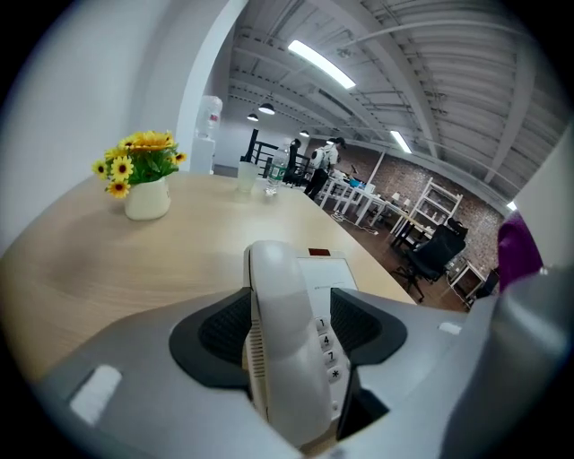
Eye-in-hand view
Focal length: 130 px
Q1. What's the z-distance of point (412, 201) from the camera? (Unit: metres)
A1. Depth: 3.30m.

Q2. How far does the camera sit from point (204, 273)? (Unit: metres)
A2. 0.18m or so.

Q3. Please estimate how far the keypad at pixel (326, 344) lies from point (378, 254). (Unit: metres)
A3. Somewhere around 2.75m.

